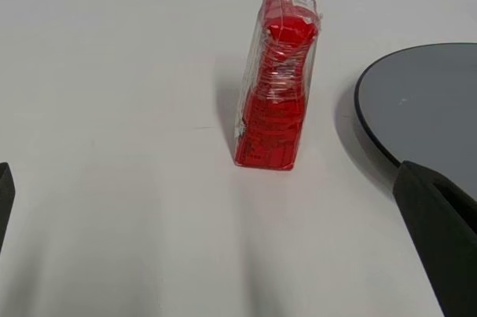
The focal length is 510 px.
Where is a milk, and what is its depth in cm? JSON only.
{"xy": [277, 81], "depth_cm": 26.0}
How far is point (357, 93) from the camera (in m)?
0.322
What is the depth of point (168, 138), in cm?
31.8
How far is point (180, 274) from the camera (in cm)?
23.6
